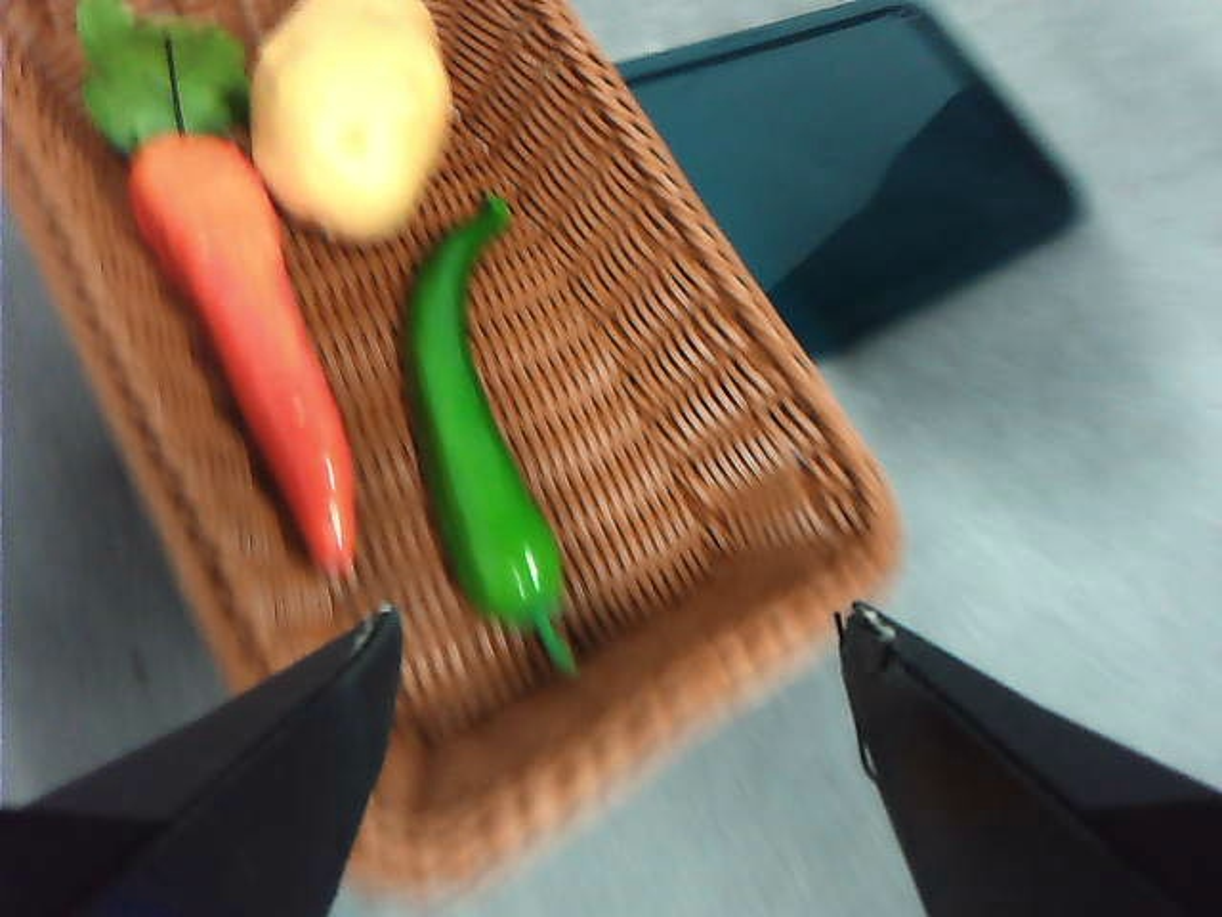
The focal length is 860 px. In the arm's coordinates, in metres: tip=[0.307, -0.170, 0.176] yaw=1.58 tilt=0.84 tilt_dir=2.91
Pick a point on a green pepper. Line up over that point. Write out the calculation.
Green pepper: pixel (474, 449)
Going straight down, the gripper lands at: (516, 743)
Error right in the image ≈ -0.017 m
Error up in the image ≈ 0.087 m
Image right, in the arm's axes = (cos(yaw), sin(yaw)) = (cos(1.58), sin(1.58)) = (-0.009, 1.000)
Image up, in the arm's axes = (-sin(yaw), cos(yaw)) = (-1.000, -0.009)
Move = error right × image right + error up × image up = -0.017 × (-0.009, 1.000) + 0.087 × (-1.000, -0.009) = (-0.087, -0.018) m
New position = tip + move = (0.307, -0.170) + (-0.087, -0.018) = (0.220, -0.188) m
Length of the move = √((-0.087)² + (-0.018)²) = 0.089 m
Lined up to begin with (within 0.02 m)? 0.089 ≥ 0.02, so no
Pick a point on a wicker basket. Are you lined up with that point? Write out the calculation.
Wicker basket: pixel (745, 497)
Going straight down, the gripper lands at: (516, 743)
Error right in the image ≈ 0.079 m
Error up in the image ≈ 0.087 m
Image right, in the arm's axes = (cos(yaw), sin(yaw)) = (cos(1.58), sin(1.58)) = (-0.009, 1.000)
Image up, in the arm's axes = (-sin(yaw), cos(yaw)) = (-1.000, -0.009)
Move = error right × image right + error up × image up = 0.079 × (-0.009, 1.000) + 0.087 × (-1.000, -0.009) = (-0.088, 0.078) m
New position = tip + move = (0.307, -0.170) + (-0.088, 0.078) = (0.219, -0.092) m
Length of the move = √((-0.088)² + 0.078²) = 0.118 m
Lined up (within 0.02 m)? 0.118 ≥ 0.02, so no
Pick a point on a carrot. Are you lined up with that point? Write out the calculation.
Carrot: pixel (251, 325)
Going straight down, the gripper lands at: (516, 743)
Error right in the image ≈ -0.087 m
Error up in the image ≈ 0.118 m
Image right, in the arm's axes = (cos(yaw), sin(yaw)) = (cos(1.58), sin(1.58)) = (-0.009, 1.000)
Image up, in the arm's axes = (-sin(yaw), cos(yaw)) = (-1.000, -0.009)
Move = error right × image right + error up × image up = -0.087 × (-0.009, 1.000) + 0.118 × (-1.000, -0.009) = (-0.117, -0.088) m
New position = tip + move = (0.307, -0.170) + (-0.117, -0.088) = (0.190, -0.258) m
Length of the move = √((-0.117)² + (-0.088)²) = 0.146 m
Lined up (within 0.02 m)? 0.146 ≥ 0.02, so no
